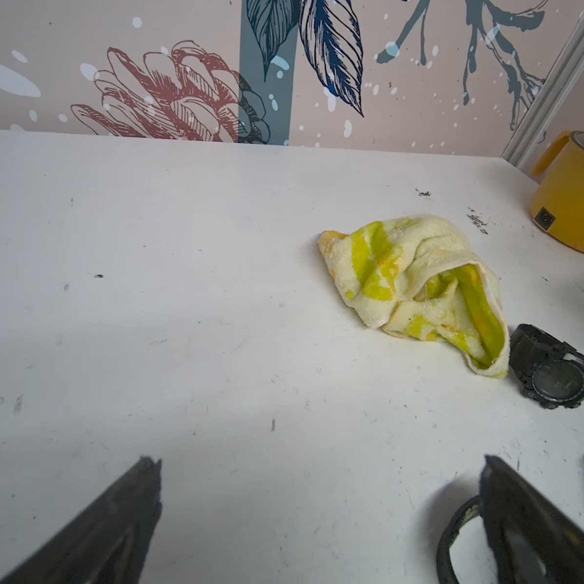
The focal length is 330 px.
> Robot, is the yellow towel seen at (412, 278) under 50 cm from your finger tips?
Yes
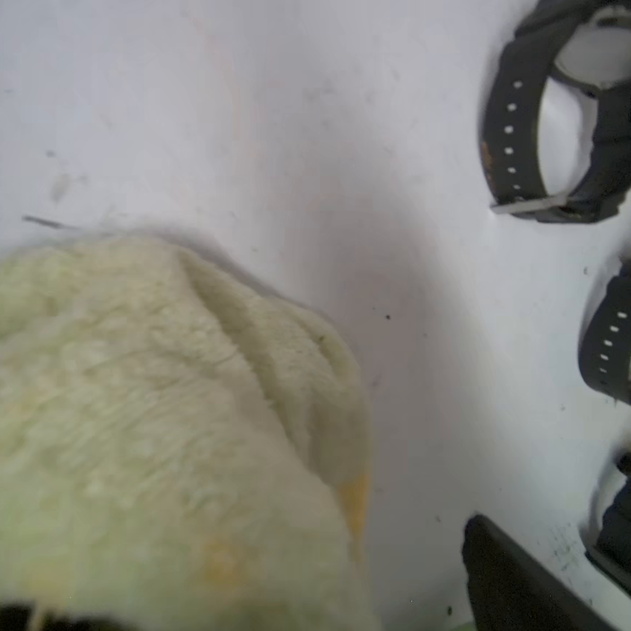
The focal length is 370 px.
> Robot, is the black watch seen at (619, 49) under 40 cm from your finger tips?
Yes
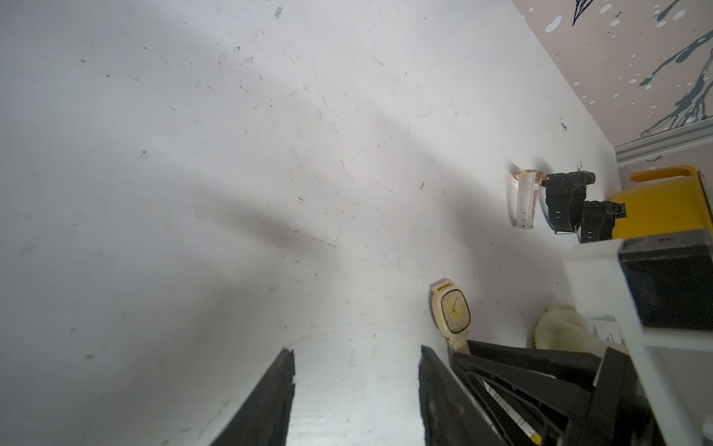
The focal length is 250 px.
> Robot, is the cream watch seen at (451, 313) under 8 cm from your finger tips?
No
